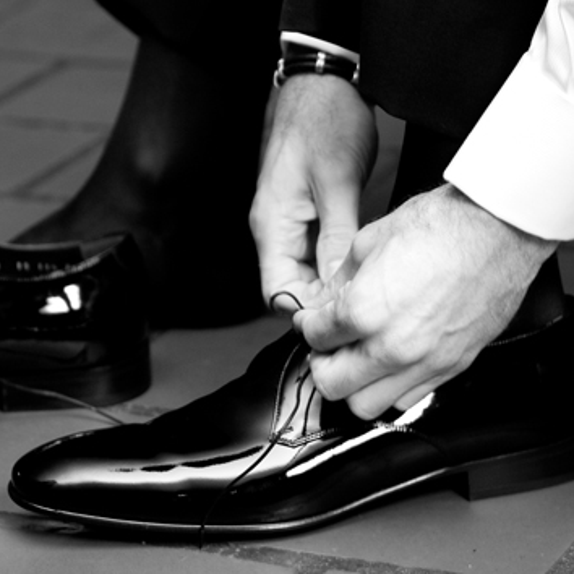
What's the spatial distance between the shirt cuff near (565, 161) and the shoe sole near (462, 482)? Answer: About 0.23 m apart.
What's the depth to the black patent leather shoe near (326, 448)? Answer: Looks like 1.43 m.
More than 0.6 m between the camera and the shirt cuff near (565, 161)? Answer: yes
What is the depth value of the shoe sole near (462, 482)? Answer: 1.47 m.
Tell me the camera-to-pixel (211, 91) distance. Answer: The depth is 1.68 m.
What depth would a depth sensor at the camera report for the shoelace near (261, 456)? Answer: I'd estimate 1.42 m.
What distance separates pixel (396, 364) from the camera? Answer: Somewhere near 1.37 m.
